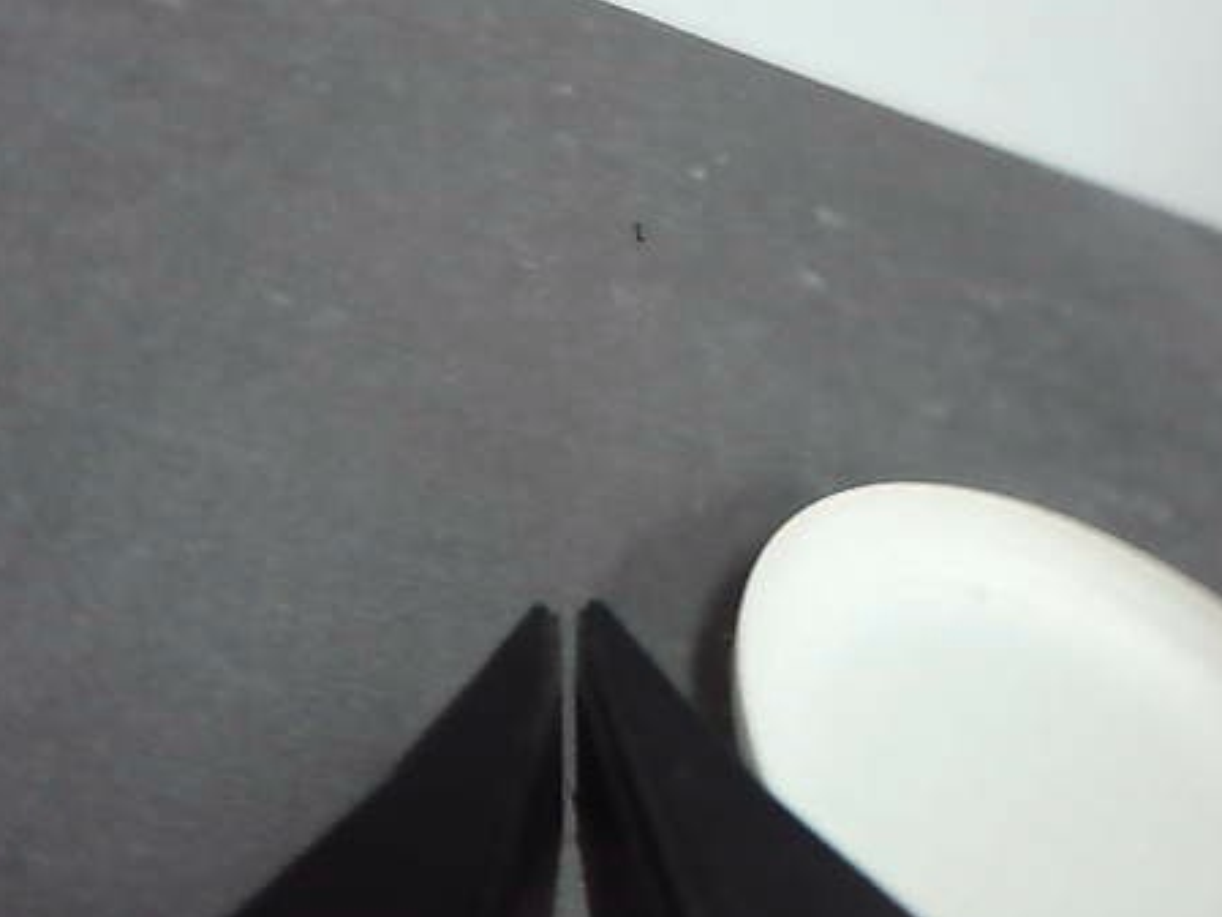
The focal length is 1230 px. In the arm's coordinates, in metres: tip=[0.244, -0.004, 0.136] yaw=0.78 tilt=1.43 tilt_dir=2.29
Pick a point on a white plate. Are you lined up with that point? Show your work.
White plate: pixel (1035, 730)
Going straight down, the gripper lands: below the picture
Error right in the picture ~ 0.167 m
Error up in the picture ~ 0.139 m
Picture right, in the arm's axes = (cos(yaw), sin(yaw)) = (cos(0.78), sin(0.78)) = (0.711, 0.703)
Picture up, in the arm's axes = (-sin(yaw), cos(yaw)) = (-0.703, 0.711)
Move = error right * picture right + error up * picture up = 0.167 * (0.711, 0.703) + 0.139 * (-0.703, 0.711) = (0.021, 0.216) m
Target = tip + move = (0.244, -0.004) + (0.021, 0.216) = (0.265, 0.212) m
Length of the move = sqrt(0.021**2 + 0.216**2) = 0.217 m
Lined up (within 0.02 m)? 0.217 >= 0.02, so no
